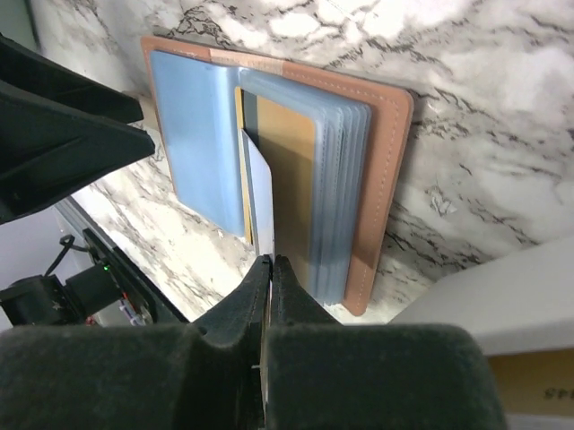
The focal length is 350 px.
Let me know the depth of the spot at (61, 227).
0.736 m
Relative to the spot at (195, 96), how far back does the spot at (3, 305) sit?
0.233 m
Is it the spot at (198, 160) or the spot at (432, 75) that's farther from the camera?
The spot at (198, 160)
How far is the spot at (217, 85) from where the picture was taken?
0.160 m
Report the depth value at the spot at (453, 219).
0.121 m
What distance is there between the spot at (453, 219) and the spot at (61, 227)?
0.819 m
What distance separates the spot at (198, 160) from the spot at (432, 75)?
0.133 m
